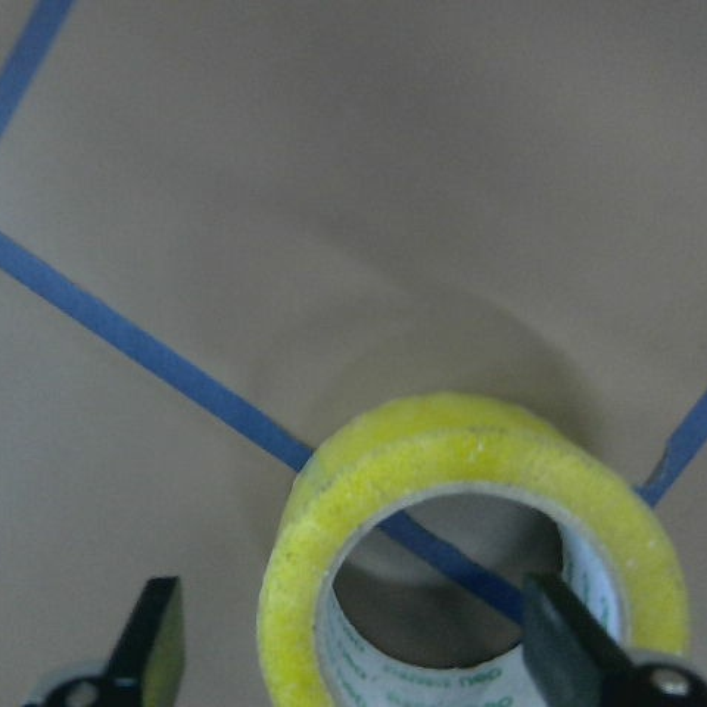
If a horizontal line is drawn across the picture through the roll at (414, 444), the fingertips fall below it.
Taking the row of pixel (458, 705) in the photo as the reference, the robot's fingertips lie above it.
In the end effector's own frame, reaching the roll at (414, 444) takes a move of 1.8 centimeters right, 3.3 centimeters up and 1.8 centimeters forward.
